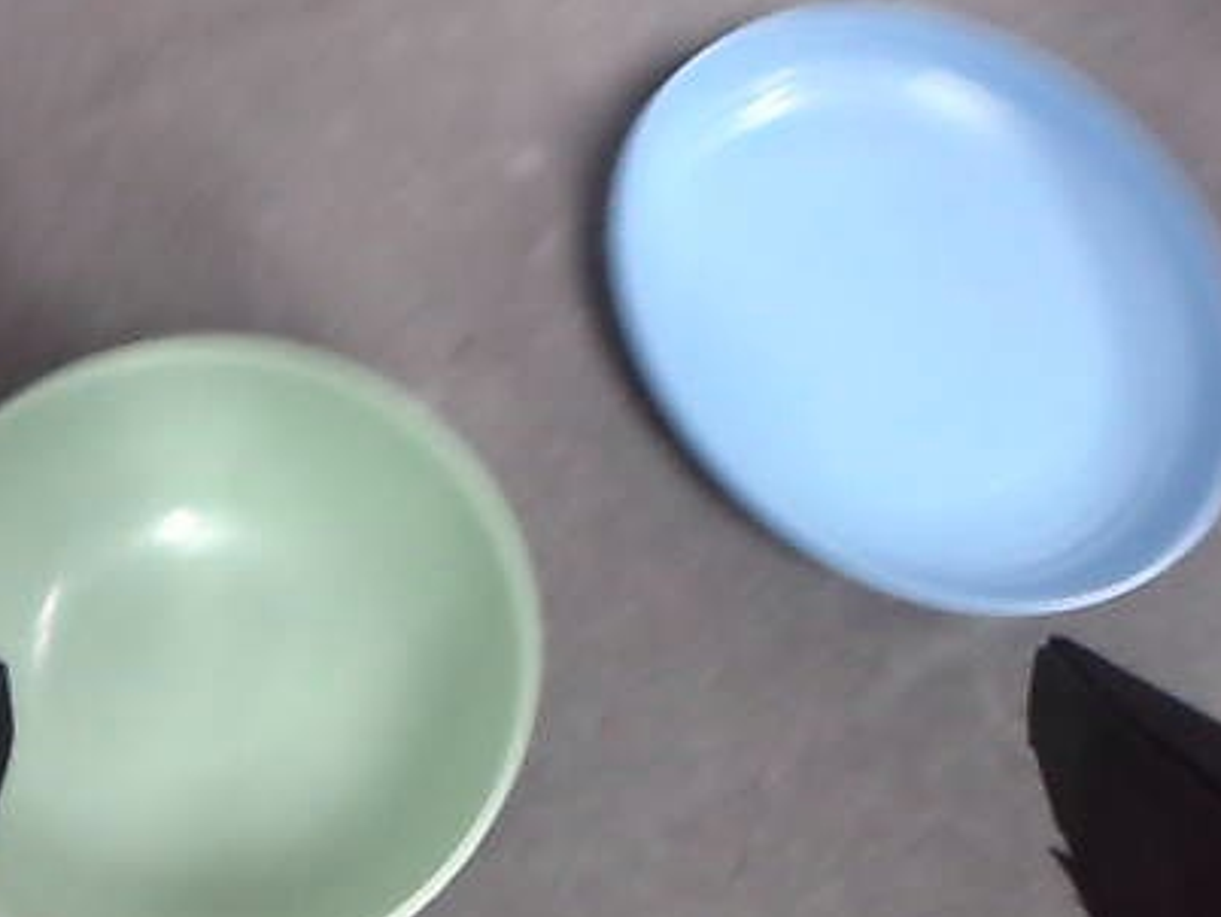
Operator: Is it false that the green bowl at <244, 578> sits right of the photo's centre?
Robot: Yes.
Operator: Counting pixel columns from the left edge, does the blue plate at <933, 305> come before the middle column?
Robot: No.
